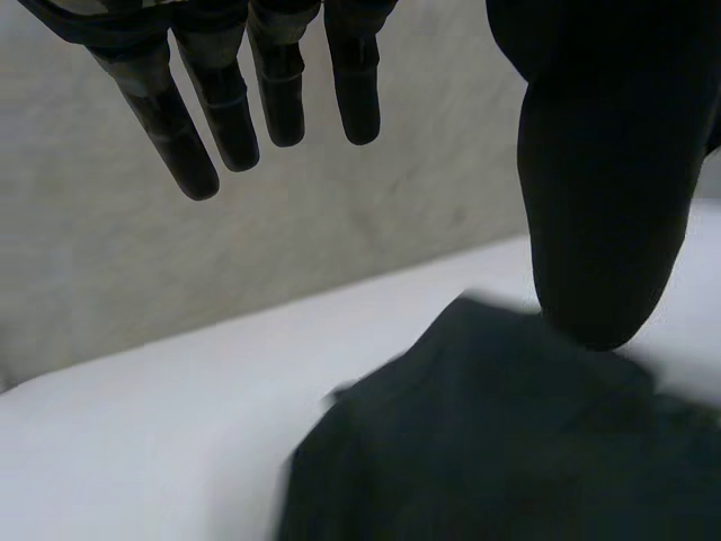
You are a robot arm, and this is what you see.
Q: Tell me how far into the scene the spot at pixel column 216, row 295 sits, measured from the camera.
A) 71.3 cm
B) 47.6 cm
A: A) 71.3 cm
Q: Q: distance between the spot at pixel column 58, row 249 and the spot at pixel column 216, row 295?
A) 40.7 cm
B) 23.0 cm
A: B) 23.0 cm
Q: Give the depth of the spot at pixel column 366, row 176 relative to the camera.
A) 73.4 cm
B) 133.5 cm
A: A) 73.4 cm
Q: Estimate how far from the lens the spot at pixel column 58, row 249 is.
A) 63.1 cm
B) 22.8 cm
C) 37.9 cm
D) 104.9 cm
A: A) 63.1 cm
